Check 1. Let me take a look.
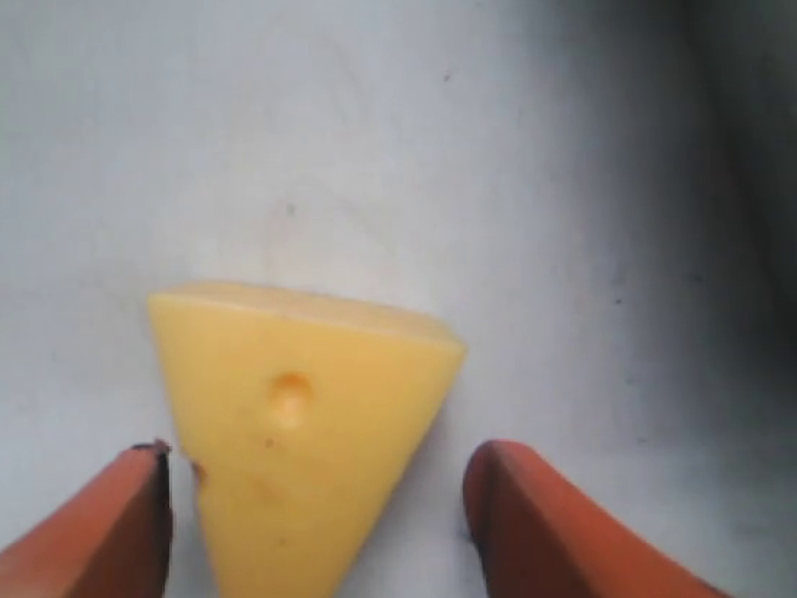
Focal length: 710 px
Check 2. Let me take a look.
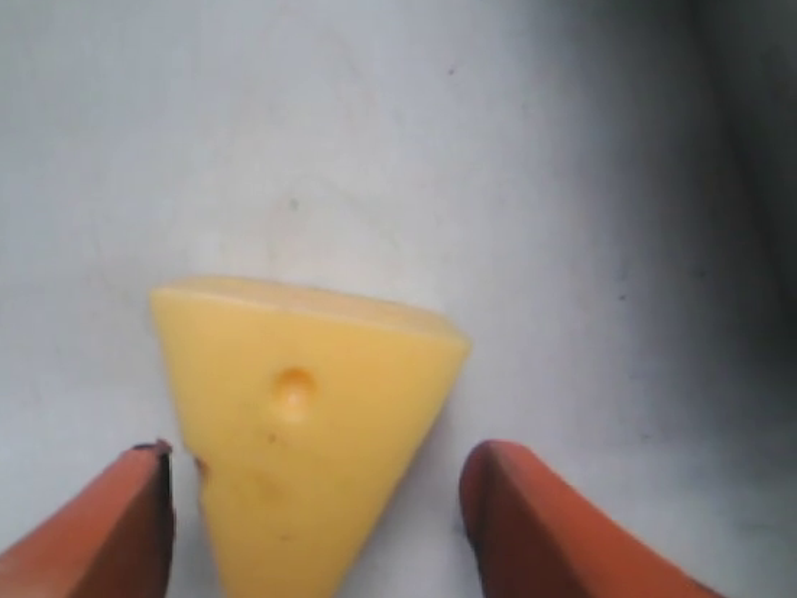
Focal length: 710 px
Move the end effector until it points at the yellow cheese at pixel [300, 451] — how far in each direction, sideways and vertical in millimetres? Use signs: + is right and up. (-4, 12)
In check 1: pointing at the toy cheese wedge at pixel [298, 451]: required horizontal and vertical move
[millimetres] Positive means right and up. (-5, 11)
